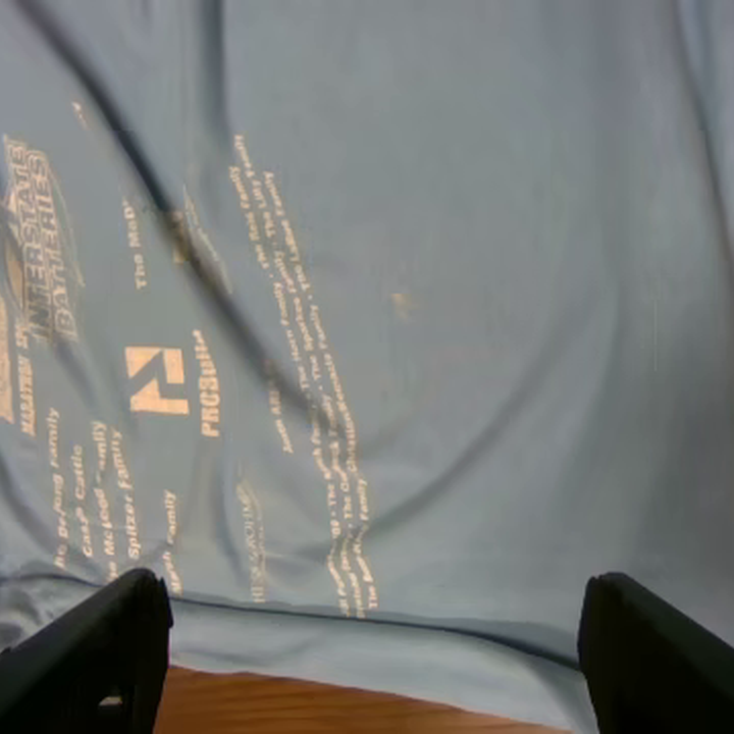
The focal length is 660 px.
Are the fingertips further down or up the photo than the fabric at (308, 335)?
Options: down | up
down
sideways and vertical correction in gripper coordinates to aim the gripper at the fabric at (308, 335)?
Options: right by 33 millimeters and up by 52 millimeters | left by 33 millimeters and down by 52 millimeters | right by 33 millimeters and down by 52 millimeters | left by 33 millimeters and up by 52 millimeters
left by 33 millimeters and down by 52 millimeters
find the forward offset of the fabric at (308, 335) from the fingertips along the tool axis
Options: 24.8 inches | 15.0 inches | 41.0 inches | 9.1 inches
9.1 inches
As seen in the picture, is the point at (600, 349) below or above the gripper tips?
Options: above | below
above
